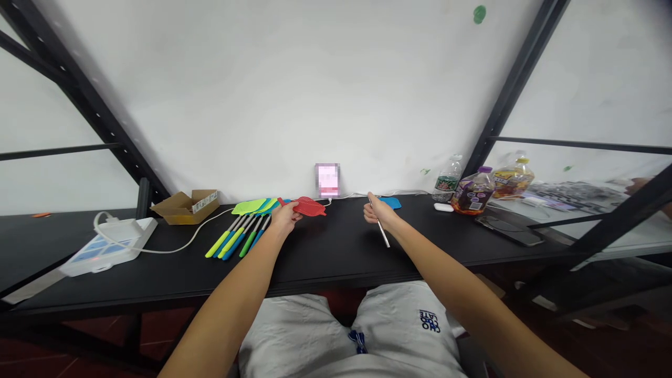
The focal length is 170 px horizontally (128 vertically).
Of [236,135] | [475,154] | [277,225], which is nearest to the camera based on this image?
[277,225]

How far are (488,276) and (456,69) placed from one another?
128.2 centimetres

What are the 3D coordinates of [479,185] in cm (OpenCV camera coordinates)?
(41.5, -1.5, 49.7)

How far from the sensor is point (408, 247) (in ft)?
1.166

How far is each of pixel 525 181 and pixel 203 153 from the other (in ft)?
3.730

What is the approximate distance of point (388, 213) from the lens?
15.50 inches

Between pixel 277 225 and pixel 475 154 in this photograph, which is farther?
pixel 475 154

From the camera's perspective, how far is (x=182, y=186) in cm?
59.8

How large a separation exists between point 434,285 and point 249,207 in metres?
0.579

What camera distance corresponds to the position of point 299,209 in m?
0.473

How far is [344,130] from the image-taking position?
1.898 feet

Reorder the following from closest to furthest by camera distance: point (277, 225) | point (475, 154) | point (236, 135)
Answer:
1. point (277, 225)
2. point (236, 135)
3. point (475, 154)

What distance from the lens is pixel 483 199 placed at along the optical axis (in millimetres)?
512

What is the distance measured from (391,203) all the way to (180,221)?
68.5 centimetres

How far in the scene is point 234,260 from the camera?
37.2 centimetres

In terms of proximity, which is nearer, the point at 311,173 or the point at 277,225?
the point at 277,225

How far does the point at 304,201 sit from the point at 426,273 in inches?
14.67

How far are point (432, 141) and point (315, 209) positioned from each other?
1.765ft

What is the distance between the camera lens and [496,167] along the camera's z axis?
2.248 feet

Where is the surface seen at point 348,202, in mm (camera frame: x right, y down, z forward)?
(38, 73, 695)

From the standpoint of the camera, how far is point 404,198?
2.442 ft

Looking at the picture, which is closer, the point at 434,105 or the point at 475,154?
the point at 434,105

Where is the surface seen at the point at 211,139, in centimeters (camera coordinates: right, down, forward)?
(-41.7, -21.6, 54.4)
